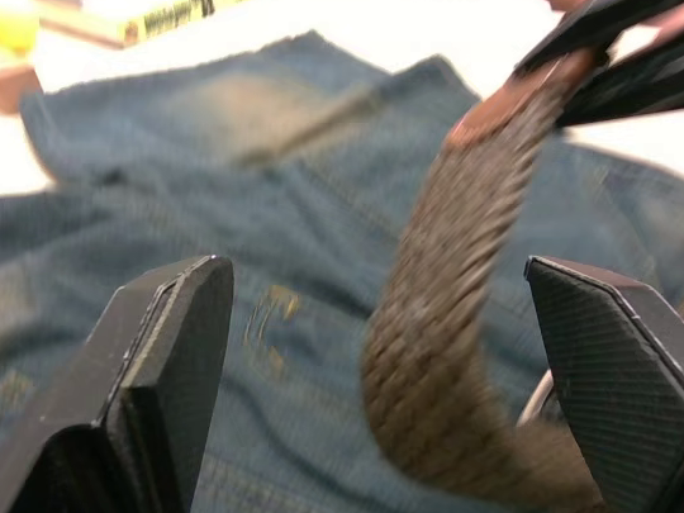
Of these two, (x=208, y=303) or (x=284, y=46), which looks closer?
(x=208, y=303)

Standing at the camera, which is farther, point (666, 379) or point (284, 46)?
point (284, 46)

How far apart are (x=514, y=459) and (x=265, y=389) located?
0.420 ft

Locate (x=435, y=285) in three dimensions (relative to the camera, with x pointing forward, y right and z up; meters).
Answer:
(0.094, 0.018, -0.005)

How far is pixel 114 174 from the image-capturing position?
0.31 metres

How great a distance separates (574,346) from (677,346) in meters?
0.02

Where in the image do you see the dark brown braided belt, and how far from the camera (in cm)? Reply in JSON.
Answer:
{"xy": [451, 340], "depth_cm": 8.4}

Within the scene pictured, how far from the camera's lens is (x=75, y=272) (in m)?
0.24

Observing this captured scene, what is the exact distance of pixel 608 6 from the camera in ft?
0.34

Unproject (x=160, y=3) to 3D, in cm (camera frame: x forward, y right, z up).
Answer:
(50.3, -18.2, 25.4)

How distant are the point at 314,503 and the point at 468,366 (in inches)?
4.44

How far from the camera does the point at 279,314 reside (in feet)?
0.75

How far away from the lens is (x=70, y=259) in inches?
9.76

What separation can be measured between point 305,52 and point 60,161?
0.793 feet

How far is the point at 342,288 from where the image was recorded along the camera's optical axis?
239 millimetres

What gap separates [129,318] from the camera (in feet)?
0.22

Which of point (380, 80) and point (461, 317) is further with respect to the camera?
point (380, 80)

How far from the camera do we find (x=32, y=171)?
0.34m
